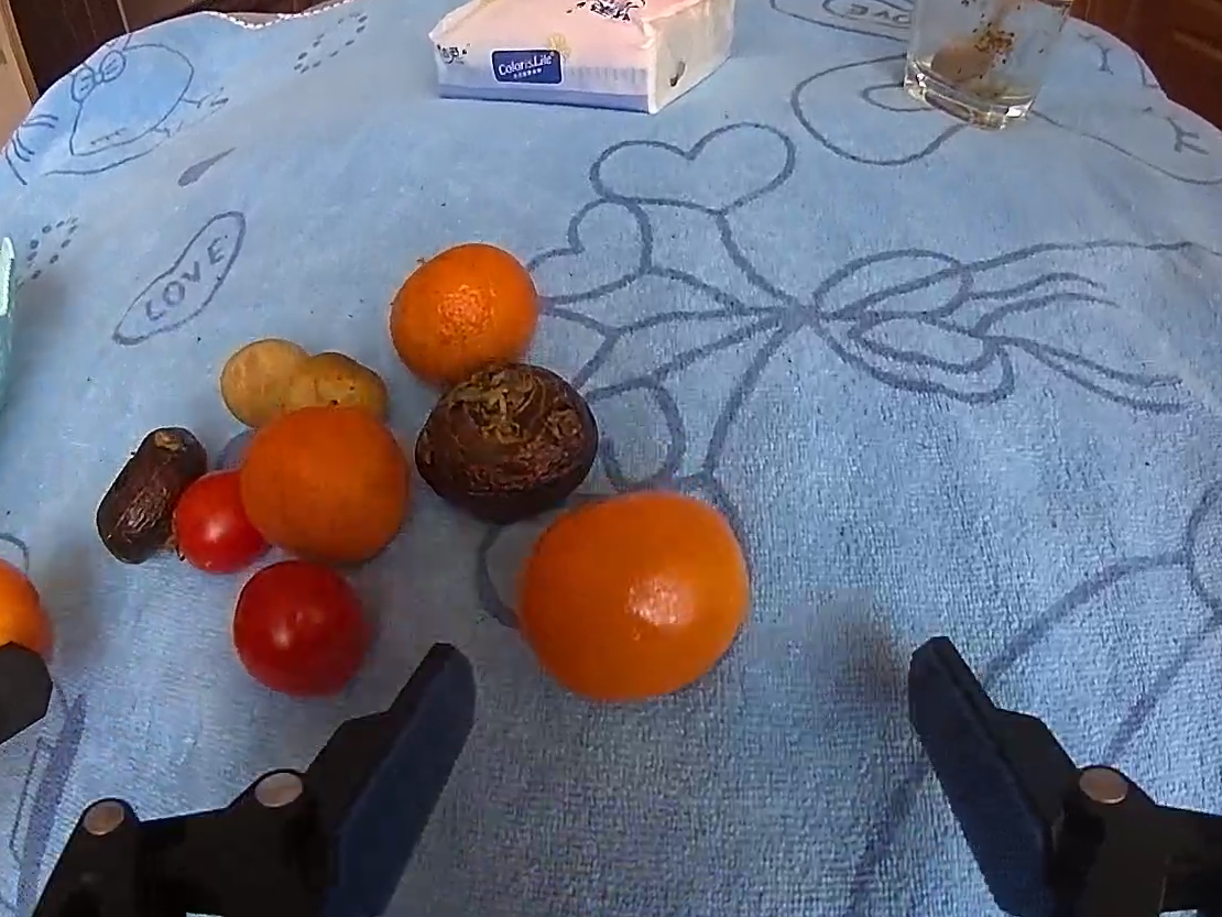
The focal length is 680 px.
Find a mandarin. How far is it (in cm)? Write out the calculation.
Position in the image: (632, 589)
Opposite edges: (520, 619), (746, 574)
Apparent size = sqrt((746 - 520)^2 + (619 - 574)^2) = 230 px
Physical size: about 4.1 cm
Distance = focal length * physical size / apparent size = 680 * 4.1 / 230 = 12.1 cm
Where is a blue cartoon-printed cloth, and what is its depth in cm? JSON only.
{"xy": [1067, 395], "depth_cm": 16.8}
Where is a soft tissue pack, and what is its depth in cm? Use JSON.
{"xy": [620, 28], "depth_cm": 23.8}
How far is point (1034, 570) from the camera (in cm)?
13.7
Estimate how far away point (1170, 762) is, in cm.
10.7
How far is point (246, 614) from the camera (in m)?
0.115
